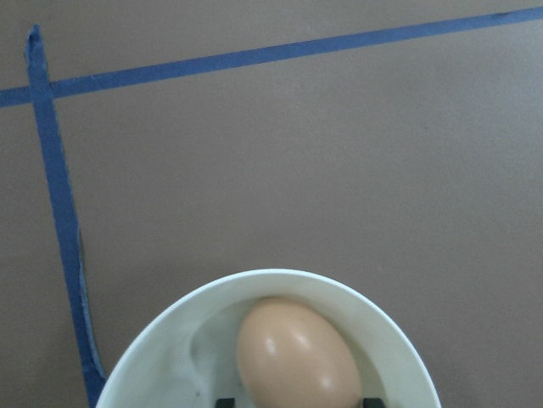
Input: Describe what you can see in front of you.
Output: A round white dish holding a brown egg sits at the bottom of the view, on a plain grey-brown surface. Strips of blue tape cross near the upper left, one running along the top and the other down the left side. The dark tips of a gripper just show at the bottom edge.
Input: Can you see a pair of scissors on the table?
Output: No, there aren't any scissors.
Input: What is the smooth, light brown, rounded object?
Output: An egg.
Input: Is the egg located at (297, 357) nearer the camera than point (276, 178), or is it the reverse?
Output: The egg located at (297, 357).
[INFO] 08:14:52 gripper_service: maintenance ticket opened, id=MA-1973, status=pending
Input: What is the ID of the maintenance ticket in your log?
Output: The maintenance ticket ID is MA-1973.
